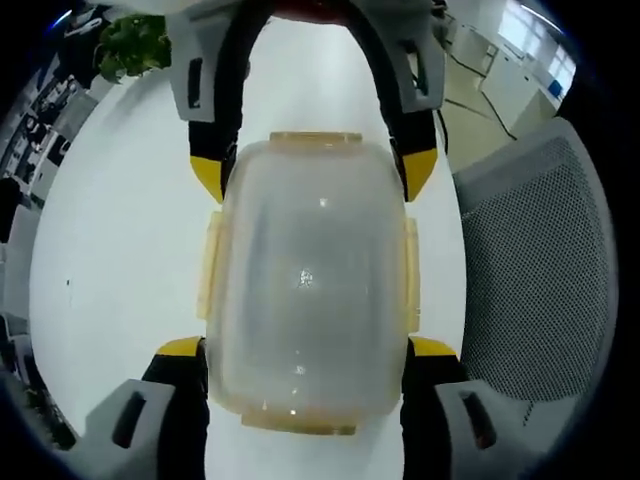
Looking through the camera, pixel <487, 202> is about 17.7 cm away.
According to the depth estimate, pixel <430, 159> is 10.0 cm from the camera.
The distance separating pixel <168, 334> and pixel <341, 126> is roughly 29.9 cm.
